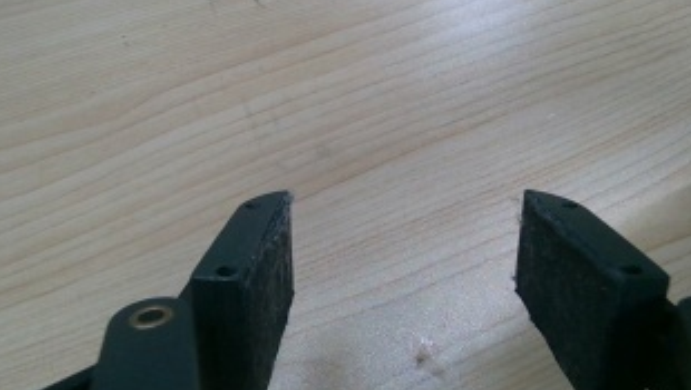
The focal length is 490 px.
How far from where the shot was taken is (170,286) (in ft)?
0.509

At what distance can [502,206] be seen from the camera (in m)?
0.161

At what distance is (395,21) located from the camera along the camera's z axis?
8.51 inches

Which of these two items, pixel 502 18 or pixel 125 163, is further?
pixel 502 18

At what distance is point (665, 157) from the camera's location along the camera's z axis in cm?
16.5

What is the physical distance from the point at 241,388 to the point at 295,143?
119 mm

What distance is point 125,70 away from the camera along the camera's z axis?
0.700ft

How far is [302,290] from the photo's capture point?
0.495 feet

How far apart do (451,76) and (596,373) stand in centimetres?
14.1

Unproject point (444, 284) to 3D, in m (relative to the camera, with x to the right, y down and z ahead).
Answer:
(0.030, 0.027, 0.148)

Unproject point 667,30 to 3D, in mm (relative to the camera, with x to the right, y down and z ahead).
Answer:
(135, -69, 199)

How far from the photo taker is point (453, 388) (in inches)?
5.16

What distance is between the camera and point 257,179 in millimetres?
176

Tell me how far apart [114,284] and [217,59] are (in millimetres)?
106

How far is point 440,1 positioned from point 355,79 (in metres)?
0.061

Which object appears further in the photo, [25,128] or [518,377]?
[25,128]

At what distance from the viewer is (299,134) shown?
0.608 feet

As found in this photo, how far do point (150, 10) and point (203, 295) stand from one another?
20.8cm

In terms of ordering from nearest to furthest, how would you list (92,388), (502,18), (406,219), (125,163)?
1. (92,388)
2. (406,219)
3. (125,163)
4. (502,18)

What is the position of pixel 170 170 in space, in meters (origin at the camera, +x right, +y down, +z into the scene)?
(-0.065, -0.009, 0.181)

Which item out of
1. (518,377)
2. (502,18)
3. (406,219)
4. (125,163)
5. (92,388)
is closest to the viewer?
(92,388)

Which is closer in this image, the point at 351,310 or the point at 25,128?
the point at 351,310
